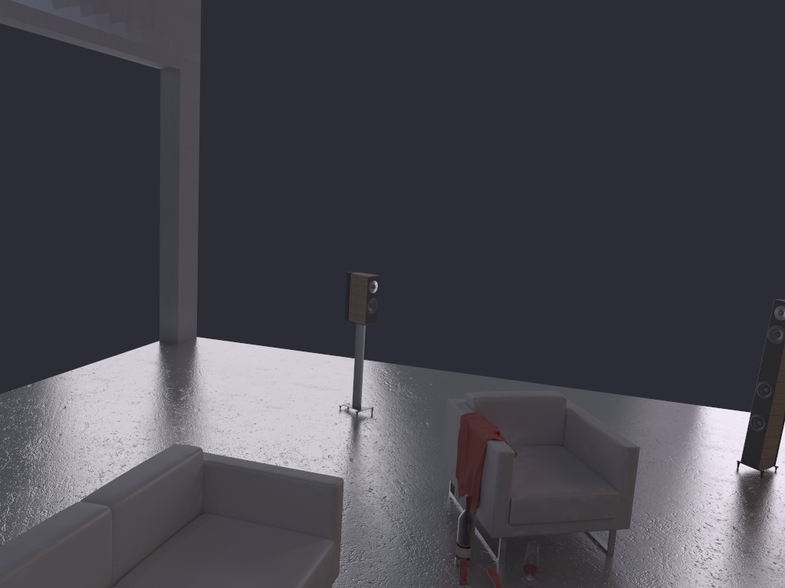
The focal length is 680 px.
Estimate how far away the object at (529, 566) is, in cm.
394.2
